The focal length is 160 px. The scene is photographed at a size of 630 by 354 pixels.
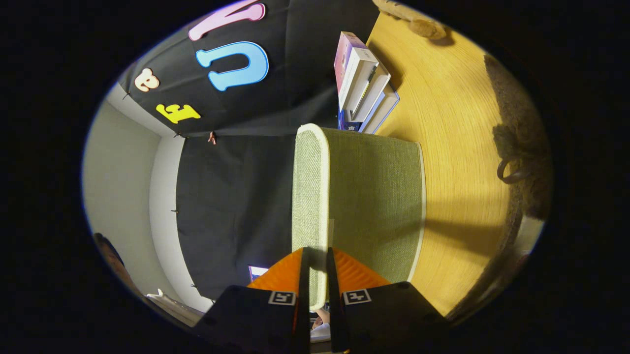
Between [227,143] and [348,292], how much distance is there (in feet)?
4.722

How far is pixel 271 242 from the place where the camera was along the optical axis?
97.8 centimetres

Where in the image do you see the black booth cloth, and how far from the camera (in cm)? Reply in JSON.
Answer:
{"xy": [236, 196], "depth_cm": 106.5}

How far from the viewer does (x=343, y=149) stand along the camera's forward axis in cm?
17.8

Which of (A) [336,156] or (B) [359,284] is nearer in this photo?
(B) [359,284]

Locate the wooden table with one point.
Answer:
(457, 123)

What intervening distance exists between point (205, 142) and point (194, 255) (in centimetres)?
120.0

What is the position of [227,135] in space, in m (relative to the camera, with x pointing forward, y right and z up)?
(1.187, -0.797, 0.473)

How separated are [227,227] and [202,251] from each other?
1.335 ft

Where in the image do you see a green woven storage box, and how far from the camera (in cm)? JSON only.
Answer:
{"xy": [374, 196], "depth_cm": 18.4}

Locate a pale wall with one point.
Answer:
(123,187)

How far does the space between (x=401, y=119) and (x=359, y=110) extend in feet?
0.288

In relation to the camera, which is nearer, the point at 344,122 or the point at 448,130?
the point at 448,130

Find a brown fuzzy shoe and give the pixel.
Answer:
(521,142)

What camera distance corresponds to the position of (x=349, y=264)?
109mm

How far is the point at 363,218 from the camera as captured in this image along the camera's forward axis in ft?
0.585

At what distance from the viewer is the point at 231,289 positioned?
0.060 metres

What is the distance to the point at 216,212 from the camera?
1.049 meters

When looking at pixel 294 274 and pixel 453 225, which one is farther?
pixel 453 225

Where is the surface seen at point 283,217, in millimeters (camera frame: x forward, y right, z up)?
(1008, -234, -254)

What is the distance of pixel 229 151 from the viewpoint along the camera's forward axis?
1.158 metres

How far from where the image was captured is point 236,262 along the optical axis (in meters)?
0.944
